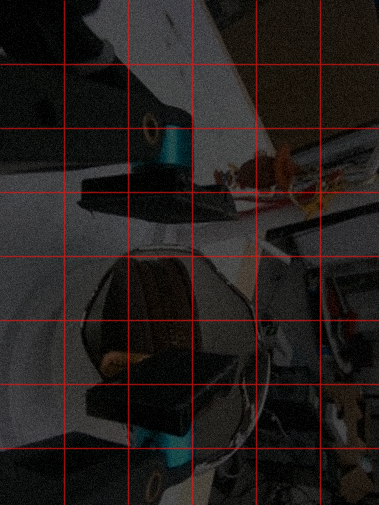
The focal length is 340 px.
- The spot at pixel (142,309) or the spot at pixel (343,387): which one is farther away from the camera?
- the spot at pixel (343,387)
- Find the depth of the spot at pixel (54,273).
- 22.9 cm
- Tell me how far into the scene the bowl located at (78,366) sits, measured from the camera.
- 15.6 cm
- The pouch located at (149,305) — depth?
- 16.9 cm
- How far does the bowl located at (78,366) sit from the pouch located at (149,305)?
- 4.3 cm
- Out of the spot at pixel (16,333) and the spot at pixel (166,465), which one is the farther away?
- the spot at pixel (16,333)
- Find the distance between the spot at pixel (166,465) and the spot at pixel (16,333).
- 15.3 cm
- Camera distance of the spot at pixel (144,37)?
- 39.4 cm
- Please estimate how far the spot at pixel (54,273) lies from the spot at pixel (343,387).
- 271.3 cm
